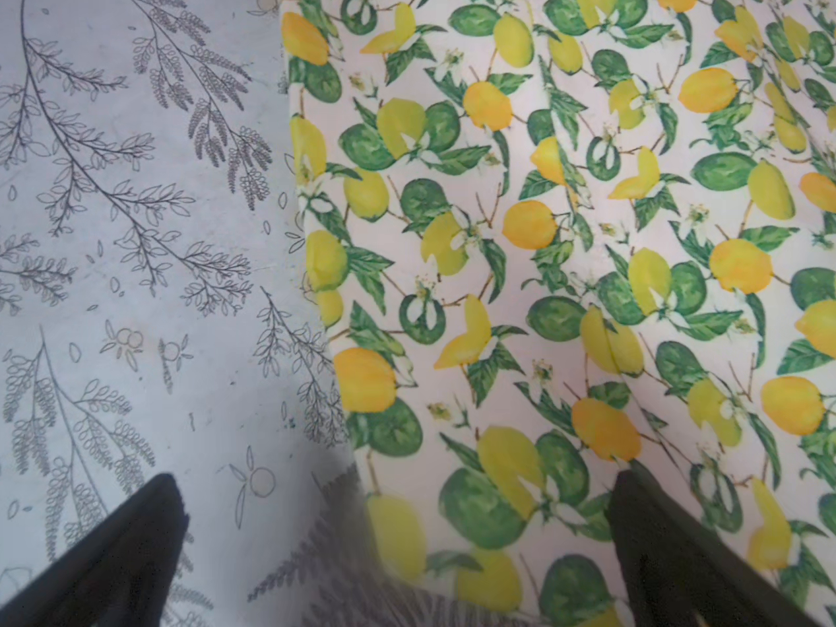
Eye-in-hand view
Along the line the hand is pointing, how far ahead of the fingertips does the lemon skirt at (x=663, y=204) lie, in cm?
12.0 cm.
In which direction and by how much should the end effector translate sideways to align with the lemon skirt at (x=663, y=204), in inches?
4.5 in right.
